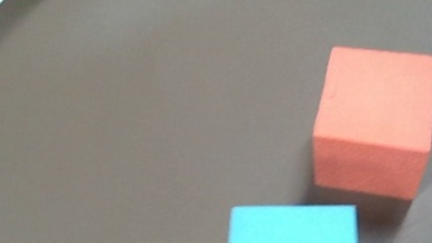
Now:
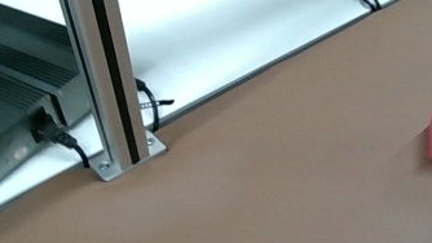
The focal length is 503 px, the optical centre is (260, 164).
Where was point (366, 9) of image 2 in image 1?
out of view
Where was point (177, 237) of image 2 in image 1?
[181, 30]
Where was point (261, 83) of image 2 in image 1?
out of view
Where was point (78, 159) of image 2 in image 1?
out of view
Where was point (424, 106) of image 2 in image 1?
out of view
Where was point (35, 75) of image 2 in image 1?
out of view
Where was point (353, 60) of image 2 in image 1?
out of view
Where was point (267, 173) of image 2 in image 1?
out of view
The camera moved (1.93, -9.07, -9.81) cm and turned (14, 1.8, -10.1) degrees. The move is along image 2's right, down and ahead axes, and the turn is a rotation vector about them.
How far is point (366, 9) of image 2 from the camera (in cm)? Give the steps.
Same point in image 1: out of view, so can't triangulate
Depth ≈ 82.4 cm
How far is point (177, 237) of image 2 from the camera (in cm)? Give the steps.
Same point in image 1: (181, 30)
Lens distortion: small
With the camera's turn undone = (181, 30) rotated by (-14, -1.8, 10.1) degrees = (181, 142)
Disparity in y = 142 - 237 = -95 px
Pixels from centre = 142 - 164 = -22 px
Depth = (focal length × move down - pixels from centre × move ahead) / disparity = (503 × (-9.07) - (-22) × (-9.81)) / (-95) = (-4562.21 - 215.82) / (-95) = -4778.03 / (-95) = 50.3 cm
